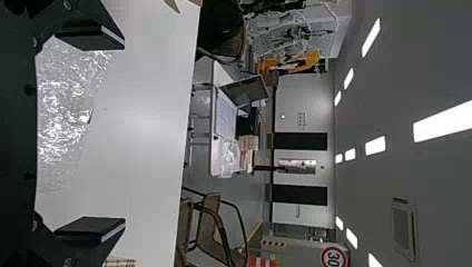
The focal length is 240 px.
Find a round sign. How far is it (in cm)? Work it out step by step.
Pixel: (334, 256)
Opposite edges: (321, 256), (346, 256)
Size in the image = 346 - 321 = 25 px
Real size ≈ 44.0 cm
Depth = focal length × real size / size in the image = 240 × 44.0 / 25 = 422.4 cm
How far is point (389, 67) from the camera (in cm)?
437.3
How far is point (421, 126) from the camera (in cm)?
309.0
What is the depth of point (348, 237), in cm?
702.3
